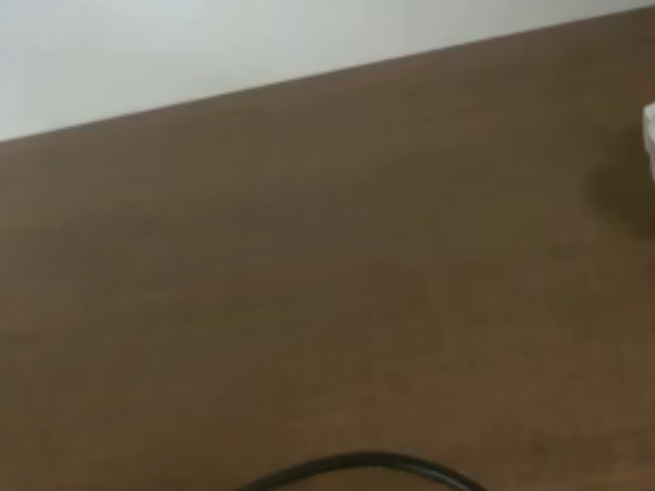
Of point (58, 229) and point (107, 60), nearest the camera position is point (58, 229).
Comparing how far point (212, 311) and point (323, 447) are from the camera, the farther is point (212, 311).
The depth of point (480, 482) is 29.3 centimeters.
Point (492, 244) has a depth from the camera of 40.1 centimeters.
